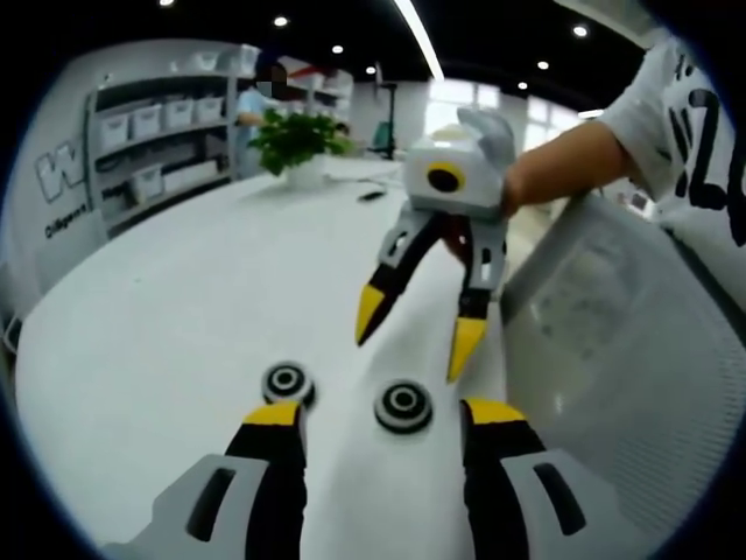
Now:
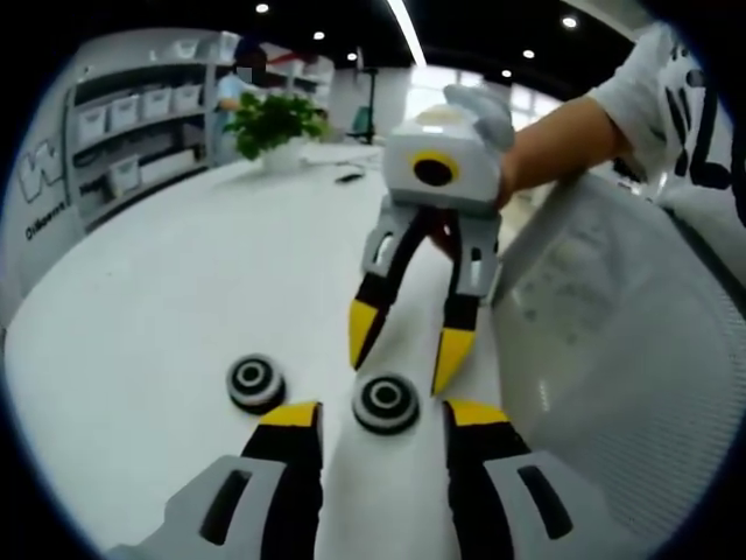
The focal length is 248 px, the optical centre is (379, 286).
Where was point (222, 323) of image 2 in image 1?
[255, 333]
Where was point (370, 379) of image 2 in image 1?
[389, 385]
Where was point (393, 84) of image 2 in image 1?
[412, 98]
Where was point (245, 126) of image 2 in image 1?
[269, 142]
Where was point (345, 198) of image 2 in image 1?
[368, 216]
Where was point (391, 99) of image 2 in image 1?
[410, 114]
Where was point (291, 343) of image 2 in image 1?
[320, 353]
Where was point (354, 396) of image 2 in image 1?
[376, 399]
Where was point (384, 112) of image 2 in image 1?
[404, 127]
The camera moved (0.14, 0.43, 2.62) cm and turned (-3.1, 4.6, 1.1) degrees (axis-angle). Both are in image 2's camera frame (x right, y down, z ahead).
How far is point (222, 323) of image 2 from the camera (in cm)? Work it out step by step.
In image 1: (255, 333)
Lens distortion: too large to triangulate
Estimated depth ~ 20.3 cm
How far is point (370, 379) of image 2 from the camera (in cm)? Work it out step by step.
In image 1: (389, 385)
Lens distortion: small
Corrected for the turn = (389, 385) rotated by (3.1, -4.6, -1.1) degrees = (371, 370)
Parallax in y = 370 - 379 = -9 px, too small to triangulate
Estimated depth ~ 15.8 cm
